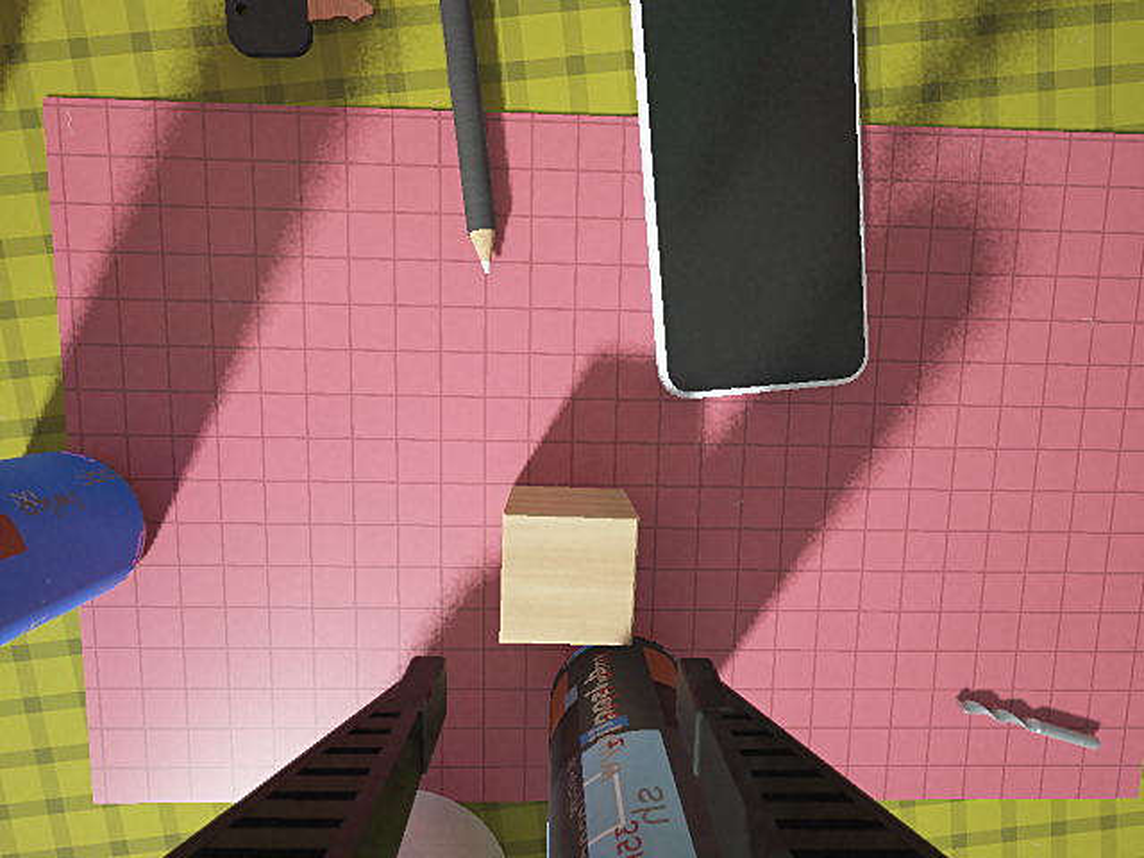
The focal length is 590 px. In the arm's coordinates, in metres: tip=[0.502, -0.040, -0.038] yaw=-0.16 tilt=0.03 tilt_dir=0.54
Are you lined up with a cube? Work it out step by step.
Cube: pixel (569, 565)
Spot straight below the gripper: (559, 577)
Gap right in the picture: about 0.003 m
Gap up in the picture: about 0.004 m
Picture right, in the arm's axes = (cos(yaw), sin(yaw)) = (cos(-0.16), sin(-0.16)) = (0.987, -0.159)
Picture up, in the arm's axes = (-sin(yaw), cos(yaw)) = (0.159, 0.987)
Move = gap right * picture right + gap up * picture up = 0.003 * (0.987, -0.159) + 0.004 * (0.159, 0.987) = (0.004, 0.003) m
Target = tip + move = (0.502, -0.040) + (0.004, 0.003) = (0.506, -0.037) m
Distance to move = sqrt(0.004^2 + 0.003^2) = 0.005 m
Lined up (within 0.02 m)? 0.005 < 0.02, so yes
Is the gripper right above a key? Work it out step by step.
Key: pixel (286, 24)
Spot straight below the gripper: (559, 577)
Gap right in the picture: about -0.090 m
Gap up in the picture: about 0.173 m
Picture right, in the arm's axes = (cos(yaw), sin(yaw)) = (cos(-0.16), sin(-0.16)) = (0.987, -0.159)
Picture up, in the arm's axes = (-sin(yaw), cos(yaw)) = (0.159, 0.987)
Move = gap right * picture right + gap up * picture up = -0.090 * (0.987, -0.159) + 0.173 * (0.159, 0.987) = (-0.061, 0.185) m
Target = tip + move = (0.502, -0.040) + (-0.061, 0.185) = (0.441, 0.145) m
Distance to move = sqrt((-0.061)^2 + 0.185^2) = 0.195 m
Lined up (within 0.02 m)? 0.195 >= 0.02, so no
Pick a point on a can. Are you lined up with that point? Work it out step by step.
Can: pixel (622, 760)
Spot straight below the gripper: (559, 577)
Gap right in the picture: about 0.016 m
Gap up in the picture: about -0.036 m
Picture right, in the arm's axes = (cos(yaw), sin(yaw)) = (cos(-0.16), sin(-0.16)) = (0.987, -0.159)
Picture up, in the arm's axes = (-sin(yaw), cos(yaw)) = (0.159, 0.987)
Move = gap right * picture right + gap up * picture up = 0.016 * (0.987, -0.159) + (-0.036) * (0.159, 0.987) = (0.010, -0.038) m
Target = tip + move = (0.502, -0.040) + (0.010, -0.038) = (0.512, -0.078) m
Distance to move = sqrt(0.010^2 + (-0.038)^2) = 0.039 m
Lined up (within 0.02 m)? 0.039 >= 0.02, so no
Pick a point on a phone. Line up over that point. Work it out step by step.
Phone: pixel (753, 192)
Spot straight below the gripper: (559, 577)
Gap right in the picture: about 0.065 m
Gap up in the picture: about 0.121 m
Picture right, in the arm's axes = (cos(yaw), sin(yaw)) = (cos(-0.16), sin(-0.16)) = (0.987, -0.159)
Picture up, in the arm's axes = (-sin(yaw), cos(yaw)) = (0.159, 0.987)
Move = gap right * picture right + gap up * picture up = 0.065 * (0.987, -0.159) + 0.121 * (0.159, 0.987) = (0.083, 0.109) m
Target = tip + move = (0.502, -0.040) + (0.083, 0.109) = (0.585, 0.069) m
Distance to move = sqrt(0.083^2 + 0.109^2) = 0.137 m
Already lined up (within 0.02 m)? 0.137 >= 0.02, so no
